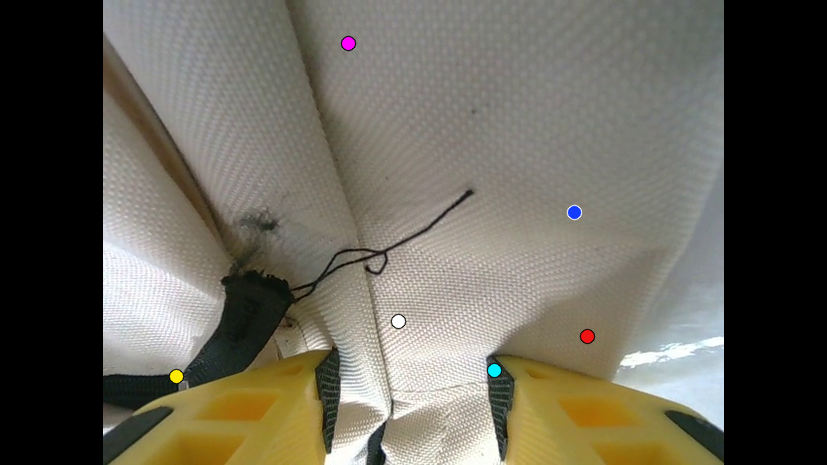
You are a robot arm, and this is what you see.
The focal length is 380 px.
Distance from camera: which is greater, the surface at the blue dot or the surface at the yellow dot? surface at the yellow dot
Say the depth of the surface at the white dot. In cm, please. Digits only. 7.9
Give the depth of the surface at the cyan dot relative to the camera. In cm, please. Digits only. 8.7
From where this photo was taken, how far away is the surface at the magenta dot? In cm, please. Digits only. 5.1
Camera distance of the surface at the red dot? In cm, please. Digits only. 7.5
